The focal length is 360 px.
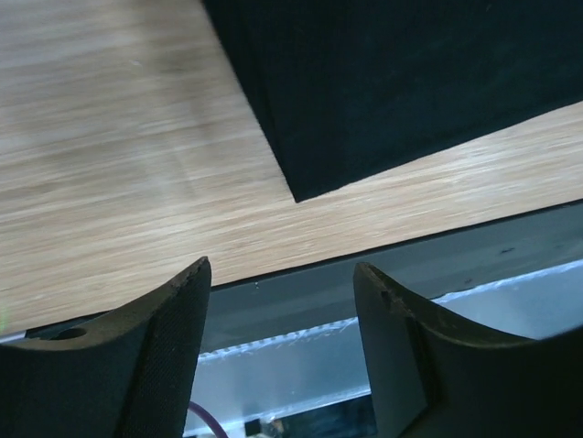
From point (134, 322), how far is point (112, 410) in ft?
0.070

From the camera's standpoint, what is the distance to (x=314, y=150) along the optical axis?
157 mm

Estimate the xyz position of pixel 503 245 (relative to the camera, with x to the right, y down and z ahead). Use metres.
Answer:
(0.169, 0.021, 0.283)

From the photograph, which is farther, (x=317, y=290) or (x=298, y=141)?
(x=317, y=290)

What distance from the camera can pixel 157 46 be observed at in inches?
4.35

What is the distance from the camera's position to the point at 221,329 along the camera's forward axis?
29.0 centimetres

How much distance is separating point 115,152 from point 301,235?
111mm

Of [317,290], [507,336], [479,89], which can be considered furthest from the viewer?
[317,290]

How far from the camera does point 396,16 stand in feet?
0.381

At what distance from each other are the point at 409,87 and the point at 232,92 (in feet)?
0.227

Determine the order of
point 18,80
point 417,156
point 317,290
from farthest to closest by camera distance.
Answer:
point 317,290
point 417,156
point 18,80

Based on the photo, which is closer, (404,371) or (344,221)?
(404,371)

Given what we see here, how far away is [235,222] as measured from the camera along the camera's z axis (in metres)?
0.190

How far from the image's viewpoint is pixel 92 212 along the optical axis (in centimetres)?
16.0

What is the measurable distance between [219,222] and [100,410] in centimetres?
13.0

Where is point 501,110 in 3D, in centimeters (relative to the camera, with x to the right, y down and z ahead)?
(9.6, -4.9, 16.2)

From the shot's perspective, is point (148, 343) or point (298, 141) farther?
point (298, 141)

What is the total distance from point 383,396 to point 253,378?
358mm

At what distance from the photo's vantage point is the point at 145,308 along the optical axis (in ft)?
0.299

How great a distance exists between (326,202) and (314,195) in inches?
0.54

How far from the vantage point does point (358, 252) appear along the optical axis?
0.247 meters

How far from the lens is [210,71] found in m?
0.121

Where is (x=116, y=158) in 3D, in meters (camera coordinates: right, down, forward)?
(-0.069, -0.024, 0.141)
